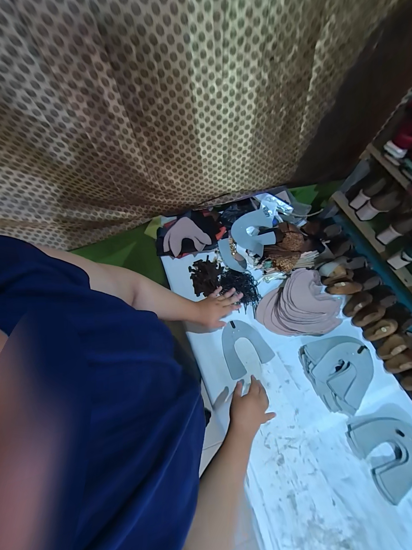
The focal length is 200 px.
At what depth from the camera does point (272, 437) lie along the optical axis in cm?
55.5

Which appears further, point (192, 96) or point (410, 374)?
point (410, 374)

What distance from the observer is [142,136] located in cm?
56.4

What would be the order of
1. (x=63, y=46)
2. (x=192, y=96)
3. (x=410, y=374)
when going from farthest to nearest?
(x=410, y=374)
(x=192, y=96)
(x=63, y=46)

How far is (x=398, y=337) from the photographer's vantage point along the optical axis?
2.175 ft

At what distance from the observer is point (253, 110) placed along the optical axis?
22.38 inches

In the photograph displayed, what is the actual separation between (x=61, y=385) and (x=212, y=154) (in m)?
0.70

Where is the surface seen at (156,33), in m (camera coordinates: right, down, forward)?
(-0.099, -0.482, 0.392)

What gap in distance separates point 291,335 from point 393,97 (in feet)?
3.05

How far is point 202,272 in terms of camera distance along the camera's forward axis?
2.446ft

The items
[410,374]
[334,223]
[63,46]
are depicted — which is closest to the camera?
[63,46]

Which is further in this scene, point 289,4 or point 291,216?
point 291,216

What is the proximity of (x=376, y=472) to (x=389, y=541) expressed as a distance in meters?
0.12

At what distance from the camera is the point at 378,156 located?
66.0 centimetres

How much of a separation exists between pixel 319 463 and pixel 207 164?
953mm

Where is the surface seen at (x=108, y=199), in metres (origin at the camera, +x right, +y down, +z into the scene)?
(-0.367, -0.286, 0.741)

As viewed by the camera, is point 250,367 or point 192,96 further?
point 250,367

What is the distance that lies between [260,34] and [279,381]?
35.22 inches

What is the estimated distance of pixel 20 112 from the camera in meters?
0.45

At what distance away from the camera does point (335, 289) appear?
2.395 feet

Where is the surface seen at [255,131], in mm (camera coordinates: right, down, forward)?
(158, -455, 624)

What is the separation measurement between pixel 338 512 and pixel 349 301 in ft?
1.96

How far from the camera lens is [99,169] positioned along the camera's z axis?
610mm
